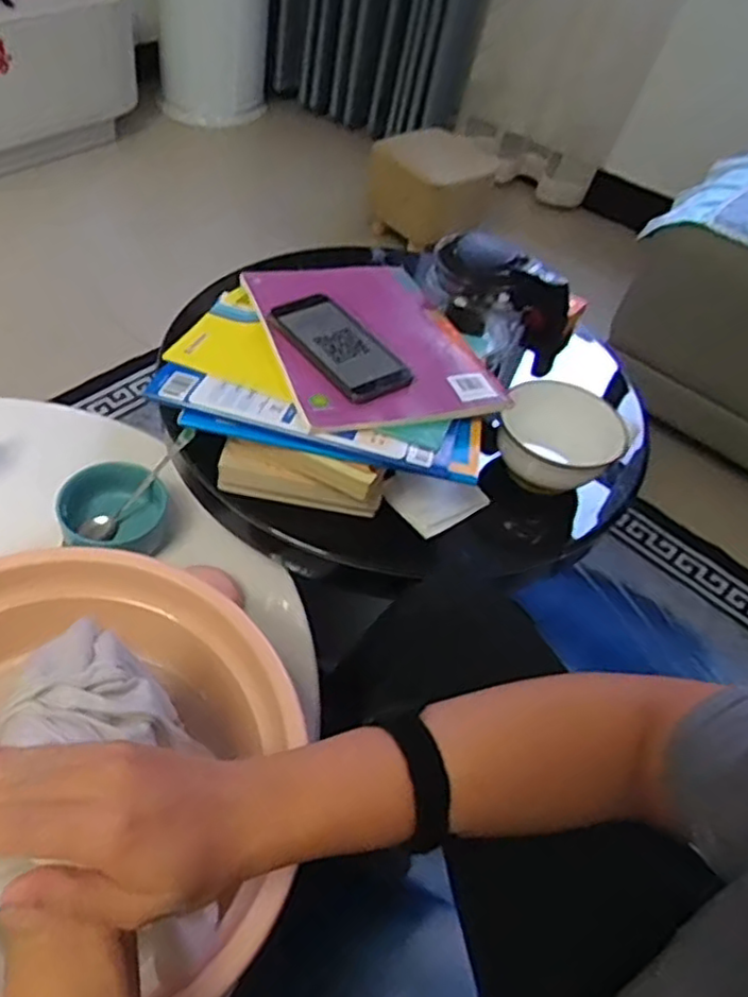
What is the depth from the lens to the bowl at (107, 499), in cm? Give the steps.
Opposite edges: (55, 508), (170, 508)
Physical size across the view: about 12.4 cm
Apparent size = 170 - 55 = 115 px
Focal length: about 710 px
Depth = focal length * physical size / apparent size = 710 * 12.4 / 115 = 76.6 cm
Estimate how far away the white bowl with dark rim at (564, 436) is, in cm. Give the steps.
Opposite edges: (497, 437), (631, 438)
Physical size across the view: about 14.7 cm
Apparent size = sqrt((631 - 497)^2 + (438 - 437)^2) = 134 px
Depth = focal length * physical size / apparent size = 710 * 14.7 / 134 = 77.9 cm
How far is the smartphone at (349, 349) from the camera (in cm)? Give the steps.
Opposite edges: (292, 301), (390, 393)
Physical size across the view: about 14.0 cm
Apparent size = sqrt((390 - 292)^2 + (393 - 301)^2) = 134 px
Depth = focal length * physical size / apparent size = 710 * 14.0 / 134 = 74.2 cm
